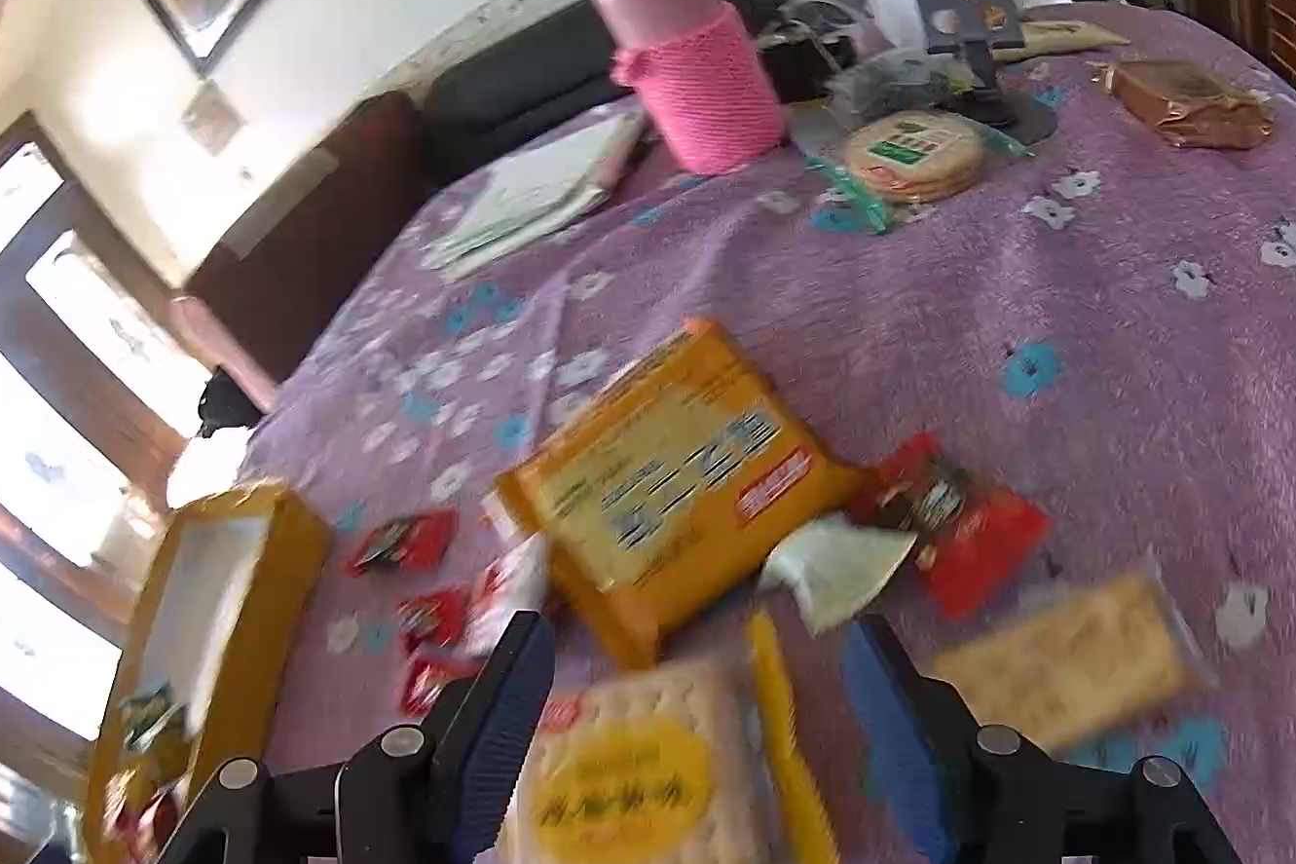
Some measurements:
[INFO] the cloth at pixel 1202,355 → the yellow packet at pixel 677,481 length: 188 mm
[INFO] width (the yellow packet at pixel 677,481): 91 mm
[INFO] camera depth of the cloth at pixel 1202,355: 149 mm
